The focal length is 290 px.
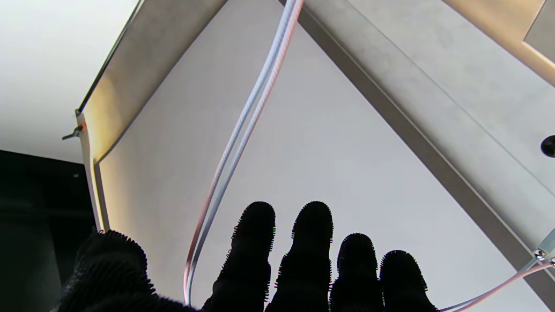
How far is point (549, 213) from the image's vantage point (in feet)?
1.07

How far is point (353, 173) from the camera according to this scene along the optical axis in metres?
0.48

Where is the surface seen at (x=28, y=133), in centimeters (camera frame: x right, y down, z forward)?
(-159.1, -14.1, 195.0)

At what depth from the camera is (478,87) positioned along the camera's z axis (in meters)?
0.40

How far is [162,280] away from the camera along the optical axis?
695mm

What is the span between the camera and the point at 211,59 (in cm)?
77.6

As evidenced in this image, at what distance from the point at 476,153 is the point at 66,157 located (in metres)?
2.61

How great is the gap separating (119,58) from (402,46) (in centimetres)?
100.1

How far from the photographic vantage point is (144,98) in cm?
94.4

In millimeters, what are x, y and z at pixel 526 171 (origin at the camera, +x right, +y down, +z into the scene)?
(311, 19, 347)

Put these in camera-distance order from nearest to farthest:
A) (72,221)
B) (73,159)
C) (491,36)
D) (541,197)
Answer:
1. (541,197)
2. (491,36)
3. (72,221)
4. (73,159)

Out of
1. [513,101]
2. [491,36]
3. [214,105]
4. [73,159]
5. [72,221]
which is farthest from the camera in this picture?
[73,159]

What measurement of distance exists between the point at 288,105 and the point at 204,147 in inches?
9.63

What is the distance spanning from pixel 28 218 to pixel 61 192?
0.942 ft

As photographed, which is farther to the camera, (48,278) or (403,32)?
(48,278)

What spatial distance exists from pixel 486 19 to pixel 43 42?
189.7 centimetres

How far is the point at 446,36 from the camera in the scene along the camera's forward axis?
17.08 inches

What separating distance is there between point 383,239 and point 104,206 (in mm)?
856

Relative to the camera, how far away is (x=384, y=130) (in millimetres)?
465

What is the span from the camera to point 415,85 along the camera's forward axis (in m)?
0.45

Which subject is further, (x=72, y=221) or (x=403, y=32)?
(x=72, y=221)

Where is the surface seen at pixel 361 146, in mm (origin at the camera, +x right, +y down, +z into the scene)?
(140, -15, 481)

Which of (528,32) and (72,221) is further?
(72,221)
